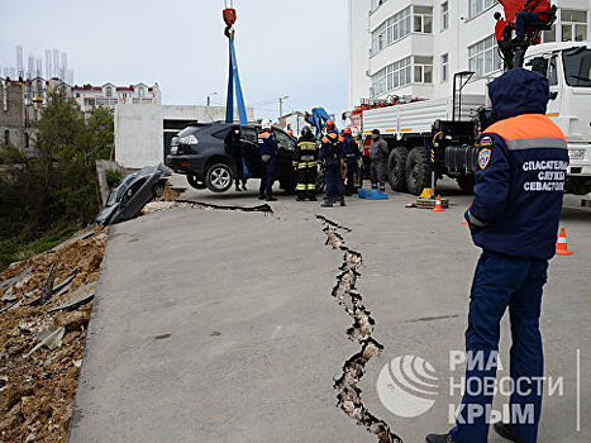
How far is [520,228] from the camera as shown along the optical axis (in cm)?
269

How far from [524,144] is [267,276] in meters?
4.05

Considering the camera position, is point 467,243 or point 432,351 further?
point 467,243

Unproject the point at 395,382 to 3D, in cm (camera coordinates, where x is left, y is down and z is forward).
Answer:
(-63, 102, 356)

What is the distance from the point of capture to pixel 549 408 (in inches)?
126

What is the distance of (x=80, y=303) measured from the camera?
7.03 m

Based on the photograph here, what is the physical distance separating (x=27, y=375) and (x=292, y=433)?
11.7 ft

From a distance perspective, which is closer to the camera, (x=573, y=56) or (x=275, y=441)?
(x=275, y=441)

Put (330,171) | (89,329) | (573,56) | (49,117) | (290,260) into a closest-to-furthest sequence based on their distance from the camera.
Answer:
(89,329)
(290,260)
(573,56)
(330,171)
(49,117)

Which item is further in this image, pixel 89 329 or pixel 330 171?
pixel 330 171

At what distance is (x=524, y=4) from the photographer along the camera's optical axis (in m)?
10.4

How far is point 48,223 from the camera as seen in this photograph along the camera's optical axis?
26.2 m

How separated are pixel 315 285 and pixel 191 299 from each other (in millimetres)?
1273

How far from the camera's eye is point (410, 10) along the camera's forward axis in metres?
31.7

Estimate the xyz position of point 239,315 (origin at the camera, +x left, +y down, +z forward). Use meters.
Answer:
(0.50, 0.85, 5.08)

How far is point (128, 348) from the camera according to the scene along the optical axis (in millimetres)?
4601

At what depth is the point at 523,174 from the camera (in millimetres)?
2667

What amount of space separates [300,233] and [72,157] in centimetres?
2258

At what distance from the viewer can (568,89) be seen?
8894mm

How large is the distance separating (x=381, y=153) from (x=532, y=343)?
44.8 ft

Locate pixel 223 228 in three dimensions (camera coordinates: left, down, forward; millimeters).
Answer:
(1214, 118, 9557)

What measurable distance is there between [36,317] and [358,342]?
5.11 m

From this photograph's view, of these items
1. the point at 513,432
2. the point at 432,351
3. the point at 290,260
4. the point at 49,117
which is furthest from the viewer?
the point at 49,117
